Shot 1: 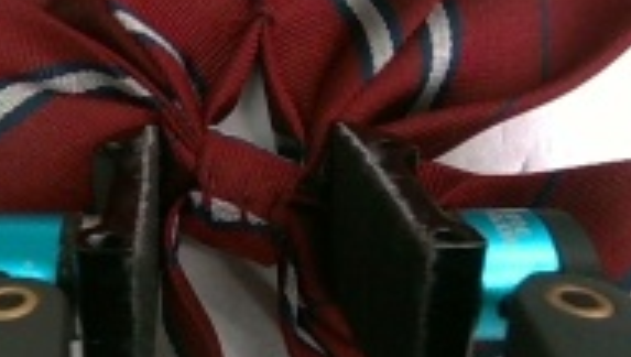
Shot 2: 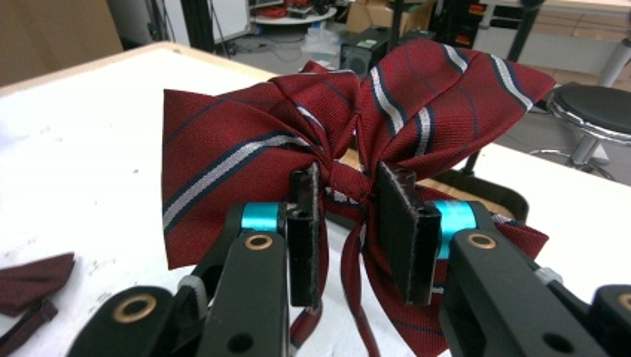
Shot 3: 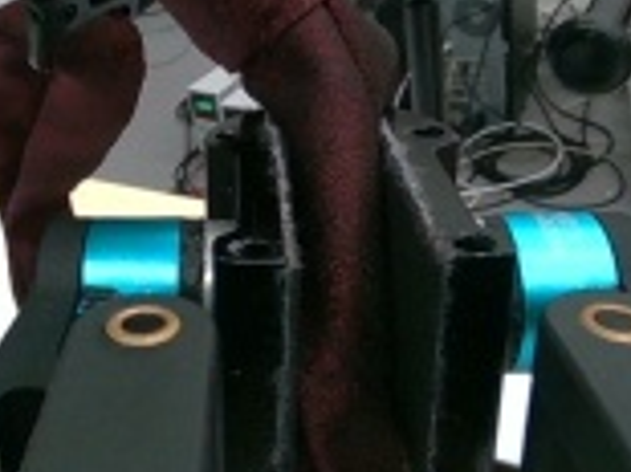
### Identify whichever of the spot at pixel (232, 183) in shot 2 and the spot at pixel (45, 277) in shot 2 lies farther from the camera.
spot at pixel (45, 277) in shot 2

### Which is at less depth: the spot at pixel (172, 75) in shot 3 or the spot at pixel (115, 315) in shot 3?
spot at pixel (115, 315) in shot 3

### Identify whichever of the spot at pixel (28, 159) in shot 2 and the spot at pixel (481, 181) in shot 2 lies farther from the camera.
spot at pixel (28, 159) in shot 2

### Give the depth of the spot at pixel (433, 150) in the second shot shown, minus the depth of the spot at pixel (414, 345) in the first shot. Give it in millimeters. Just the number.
34

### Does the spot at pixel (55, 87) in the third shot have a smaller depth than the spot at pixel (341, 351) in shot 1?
No.

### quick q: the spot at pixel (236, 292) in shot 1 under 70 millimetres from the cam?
No.

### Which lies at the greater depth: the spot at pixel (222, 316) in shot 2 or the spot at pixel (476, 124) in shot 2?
spot at pixel (476, 124) in shot 2

